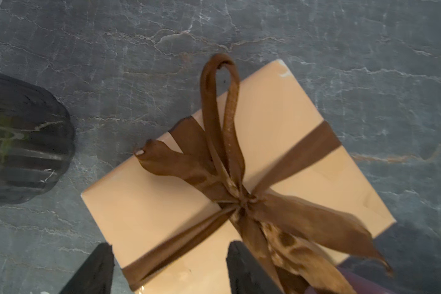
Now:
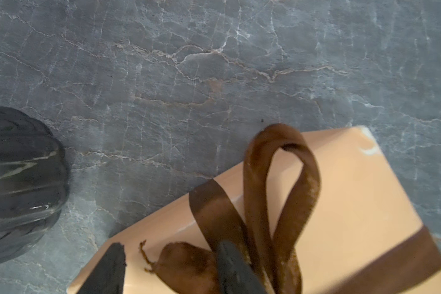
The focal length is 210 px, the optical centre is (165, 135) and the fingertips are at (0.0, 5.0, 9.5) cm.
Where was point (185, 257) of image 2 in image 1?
[163, 155]
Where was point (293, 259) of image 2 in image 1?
[235, 148]
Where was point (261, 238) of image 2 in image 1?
[214, 135]
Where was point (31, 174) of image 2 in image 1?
[45, 133]
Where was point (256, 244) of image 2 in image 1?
[210, 139]
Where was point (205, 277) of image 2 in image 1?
[178, 166]
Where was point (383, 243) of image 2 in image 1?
[298, 135]
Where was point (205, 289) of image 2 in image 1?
[180, 170]
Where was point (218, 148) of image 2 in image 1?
[192, 105]
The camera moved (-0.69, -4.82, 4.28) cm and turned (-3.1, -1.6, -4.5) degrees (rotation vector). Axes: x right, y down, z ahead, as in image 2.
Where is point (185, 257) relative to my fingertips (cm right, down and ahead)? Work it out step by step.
Match in image 1: (163, 155)
Lens distortion: small
Without the rotation = (163, 155) rotated by (3.1, 1.6, 4.5) degrees = (168, 144)
Shift in y = 144 - 257 = -113 px
Pixels from centre = 144 - 135 = 9 px
Depth = (focal length × move down - pixels from centre × move ahead) / shift = (210 × (-4.82) - 9 × 4.28) / (-113) = (-1012.2 - 38.52) / (-113) = -1050.72 / (-113) = 9.3 cm
Right of the camera ≈ 0.9 cm
Down from the camera ≈ 5.0 cm
From the fingertips = (right, down, depth) - fingertips = (0.9, 5.0, 9.3) - (0.0, 5.0, 9.5) = (0.9, 0.0, -0.2) cm
Would closing now pinch that exact spot? yes
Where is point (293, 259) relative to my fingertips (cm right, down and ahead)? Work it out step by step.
Match in image 1: (235, 148)
Lens distortion: small
Without the rotation = (235, 148) rotated by (3.1, 1.6, 4.5) degrees = (241, 142)
Shift in y = 142 - 259 = -117 px
Pixels from centre = 142 - 135 = 7 px
Depth = (focal length × move down - pixels from centre × move ahead) / shift = (210 × (-4.82) - 7 × 4.28) / (-117) = (-1012.2 - 29.96) / (-117) = -1042.16 / (-117) = 8.9 cm
Right of the camera ≈ 5.4 cm
Down from the camera ≈ 4.9 cm
From the fingertips = (right, down, depth) - fingertips = (5.4, 4.9, 8.9) - (0.0, 5.0, 9.5) = (5.4, -0.1, -0.6) cm
Would closing now pinch that exact spot? no
